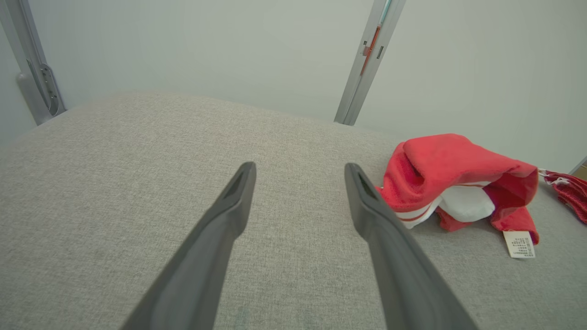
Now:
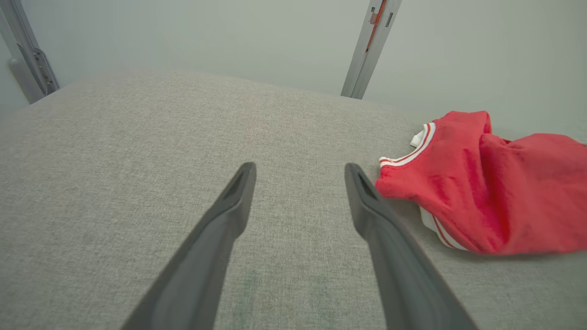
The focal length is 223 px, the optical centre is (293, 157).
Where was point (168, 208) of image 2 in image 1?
[172, 228]
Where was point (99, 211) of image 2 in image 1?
[109, 230]
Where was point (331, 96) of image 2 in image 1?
[324, 123]
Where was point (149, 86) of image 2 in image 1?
[156, 111]
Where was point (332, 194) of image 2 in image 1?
[321, 217]
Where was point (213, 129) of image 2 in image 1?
[214, 153]
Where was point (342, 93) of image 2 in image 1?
[335, 119]
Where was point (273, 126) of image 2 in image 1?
[269, 152]
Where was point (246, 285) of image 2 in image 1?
[239, 300]
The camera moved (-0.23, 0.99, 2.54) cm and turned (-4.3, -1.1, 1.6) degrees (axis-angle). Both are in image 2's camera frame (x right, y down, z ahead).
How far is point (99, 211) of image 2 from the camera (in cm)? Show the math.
Same point in image 1: (109, 230)
Lens distortion: too large to triangulate
Depth ~ 16.5 cm
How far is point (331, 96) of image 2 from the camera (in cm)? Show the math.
Same point in image 1: (324, 123)
Lens distortion: small
Corrected for the turn = (324, 123) rotated by (4.3, 1.1, -1.6) degrees = (328, 105)
Parallax in y = 105 - 96 = 9 px, too small to triangulate
Depth ~ 41.2 cm
